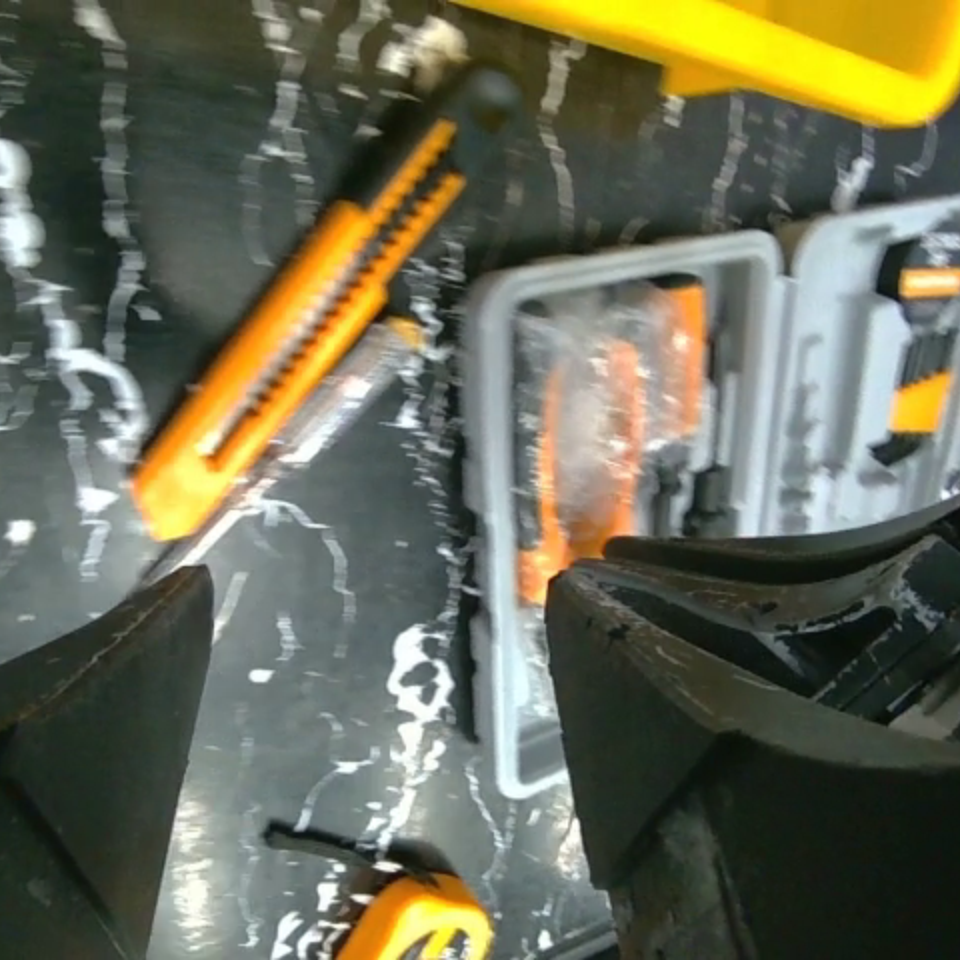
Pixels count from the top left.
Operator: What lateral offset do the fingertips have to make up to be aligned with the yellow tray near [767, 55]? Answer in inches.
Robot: Probably 3.8 in to the right.
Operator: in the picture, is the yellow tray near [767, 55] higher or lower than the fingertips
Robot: The yellow tray near [767, 55] is higher in the picture.
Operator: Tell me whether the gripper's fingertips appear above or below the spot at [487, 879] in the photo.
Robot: The gripper's fingertips appear above the spot at [487, 879] in the photo.
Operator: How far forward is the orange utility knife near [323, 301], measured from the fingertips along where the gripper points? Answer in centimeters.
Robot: It's 9.5 cm.
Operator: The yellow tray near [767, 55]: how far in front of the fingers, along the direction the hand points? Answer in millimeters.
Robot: Estimated 124 mm.
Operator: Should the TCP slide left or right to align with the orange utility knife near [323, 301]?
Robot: Hmm, left.
